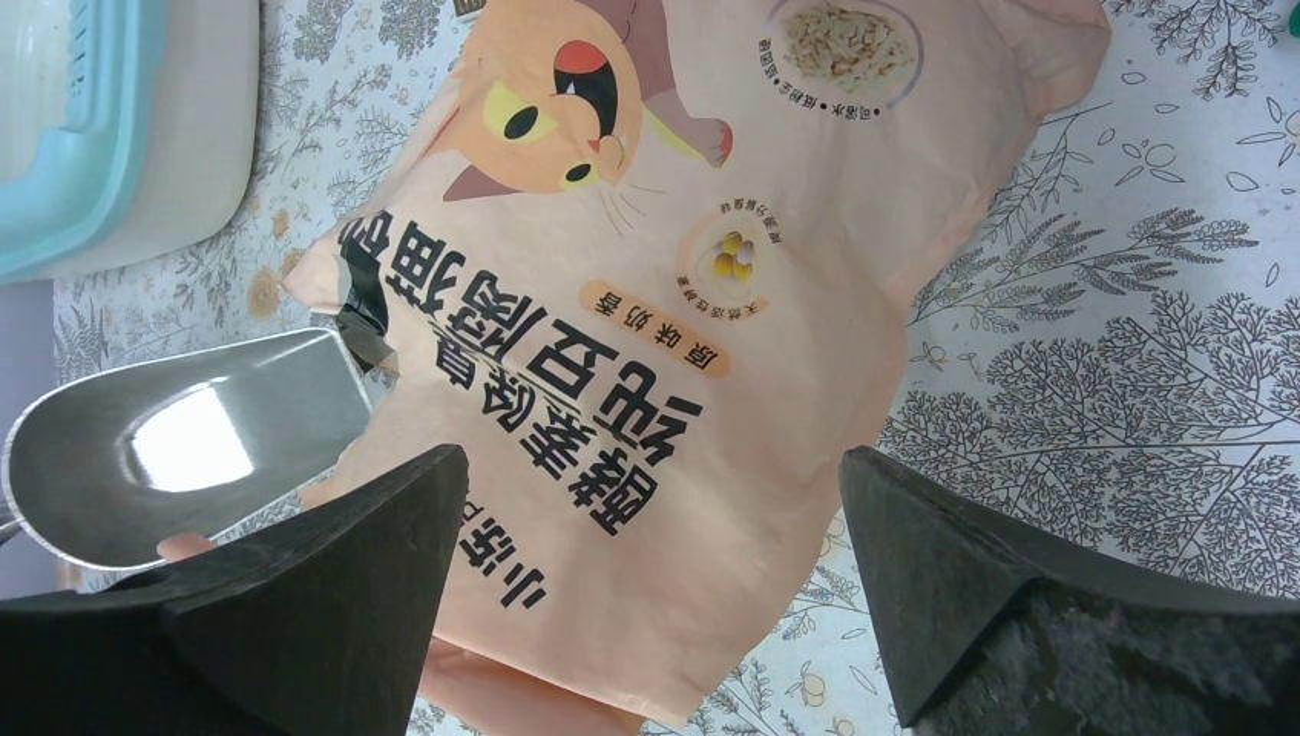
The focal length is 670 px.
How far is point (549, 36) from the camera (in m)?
0.22
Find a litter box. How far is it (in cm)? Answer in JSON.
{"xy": [128, 72], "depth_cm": 39.2}
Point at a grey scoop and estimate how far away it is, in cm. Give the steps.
Position in the image: (151, 453)
Edges: (147, 364), (225, 529)
Apparent size = sqrt((225 - 147)^2 + (529 - 364)^2) = 183 px
Actual size ≈ 7.7 cm
Distance = focal length * actual size / apparent size = 670 * 7.7 / 183 = 28.2 cm
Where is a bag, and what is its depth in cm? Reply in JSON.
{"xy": [696, 175], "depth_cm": 21.2}
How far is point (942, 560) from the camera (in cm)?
9.7
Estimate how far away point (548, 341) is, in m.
0.21
